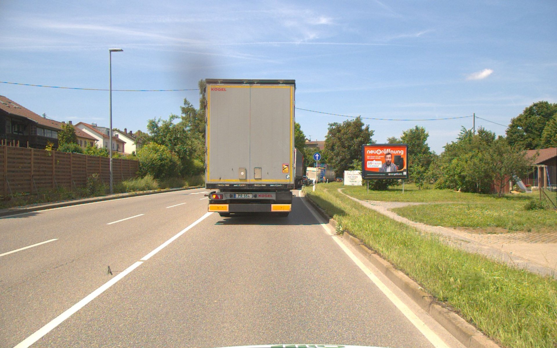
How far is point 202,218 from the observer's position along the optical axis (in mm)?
15184

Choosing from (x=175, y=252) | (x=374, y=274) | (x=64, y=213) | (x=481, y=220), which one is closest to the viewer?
(x=374, y=274)

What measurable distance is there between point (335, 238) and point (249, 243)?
2.11 metres

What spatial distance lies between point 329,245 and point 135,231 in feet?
16.5

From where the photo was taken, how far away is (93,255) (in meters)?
8.50

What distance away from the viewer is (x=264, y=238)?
10.6 meters

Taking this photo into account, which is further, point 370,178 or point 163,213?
point 370,178

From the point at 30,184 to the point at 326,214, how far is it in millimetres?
12223

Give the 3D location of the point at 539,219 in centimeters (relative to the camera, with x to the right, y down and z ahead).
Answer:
(967, 175, 1768)

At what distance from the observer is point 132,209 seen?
720 inches

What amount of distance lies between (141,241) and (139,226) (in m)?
2.70

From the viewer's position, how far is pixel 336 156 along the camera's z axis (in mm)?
63795

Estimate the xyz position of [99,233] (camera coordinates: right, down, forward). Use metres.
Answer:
(-4.42, 1.43, 11.30)

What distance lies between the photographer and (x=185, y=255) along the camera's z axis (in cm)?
850

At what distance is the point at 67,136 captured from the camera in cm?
6949

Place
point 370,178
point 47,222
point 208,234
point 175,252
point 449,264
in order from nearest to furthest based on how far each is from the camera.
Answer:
1. point 449,264
2. point 175,252
3. point 208,234
4. point 47,222
5. point 370,178

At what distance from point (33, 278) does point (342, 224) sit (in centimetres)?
707

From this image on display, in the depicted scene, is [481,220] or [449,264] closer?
[449,264]

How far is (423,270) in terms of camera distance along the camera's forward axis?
6.28 metres

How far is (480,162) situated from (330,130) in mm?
37206

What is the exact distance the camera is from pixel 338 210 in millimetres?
15888

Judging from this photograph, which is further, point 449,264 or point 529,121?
point 529,121

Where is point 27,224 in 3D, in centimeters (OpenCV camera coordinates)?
(-712, 142, 1308)
